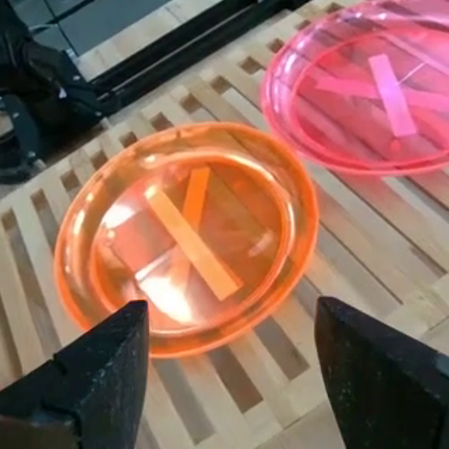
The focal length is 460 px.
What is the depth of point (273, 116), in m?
0.291
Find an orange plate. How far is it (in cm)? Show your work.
Position in the image: (263, 228)
Endpoints: (115, 310), (281, 144)
Size in the image = sqrt((281 - 115)^2 + (310 - 144)^2) = 235 px
True size: about 13.8 cm
Distance from the camera = focal length * true size / size in the image = 460 * 13.8 / 235 = 27.0 cm
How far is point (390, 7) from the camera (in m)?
0.313
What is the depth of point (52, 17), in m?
2.685
